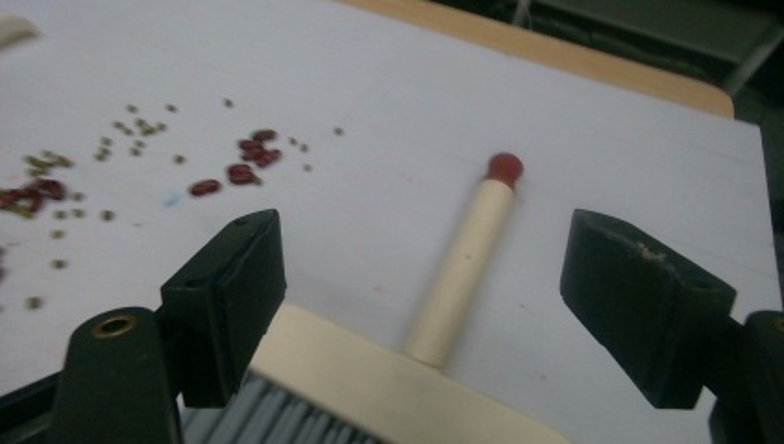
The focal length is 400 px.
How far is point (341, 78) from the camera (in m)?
0.317
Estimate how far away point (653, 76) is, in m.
0.382
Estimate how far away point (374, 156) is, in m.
0.266
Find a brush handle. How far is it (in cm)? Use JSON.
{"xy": [433, 332], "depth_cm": 19.0}
